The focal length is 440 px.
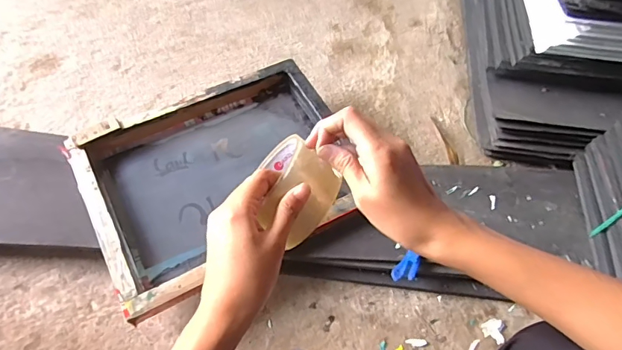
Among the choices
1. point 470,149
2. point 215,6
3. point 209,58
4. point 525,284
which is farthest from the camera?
point 215,6

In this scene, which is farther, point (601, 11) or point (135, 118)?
point (135, 118)

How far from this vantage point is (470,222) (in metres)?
0.317

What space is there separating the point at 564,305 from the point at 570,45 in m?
0.548

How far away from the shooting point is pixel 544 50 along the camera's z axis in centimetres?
72.5

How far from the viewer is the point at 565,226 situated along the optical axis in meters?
0.747

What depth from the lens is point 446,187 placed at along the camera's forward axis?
79.4 centimetres

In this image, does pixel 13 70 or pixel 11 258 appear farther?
pixel 13 70

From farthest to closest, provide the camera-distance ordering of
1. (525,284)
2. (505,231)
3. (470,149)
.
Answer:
(470,149), (505,231), (525,284)

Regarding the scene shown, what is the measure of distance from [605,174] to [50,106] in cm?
106.4

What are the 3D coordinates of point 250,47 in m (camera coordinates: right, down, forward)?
(-0.145, -0.308, 1.057)

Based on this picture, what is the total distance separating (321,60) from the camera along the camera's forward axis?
103.6cm

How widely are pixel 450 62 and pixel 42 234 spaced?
0.906 metres

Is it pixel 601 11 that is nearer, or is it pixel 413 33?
pixel 601 11

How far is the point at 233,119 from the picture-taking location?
85.4 centimetres

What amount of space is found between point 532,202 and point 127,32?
3.171 feet

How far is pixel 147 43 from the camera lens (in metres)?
1.046

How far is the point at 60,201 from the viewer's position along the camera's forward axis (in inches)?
29.65

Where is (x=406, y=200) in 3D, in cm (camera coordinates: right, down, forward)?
(6.6, 1.8, 30.7)

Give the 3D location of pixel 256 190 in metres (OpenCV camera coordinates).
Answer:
(-0.040, 0.011, 0.325)

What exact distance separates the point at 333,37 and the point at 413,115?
297 millimetres

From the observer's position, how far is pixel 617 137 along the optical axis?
2.322 feet

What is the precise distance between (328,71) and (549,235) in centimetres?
57.0
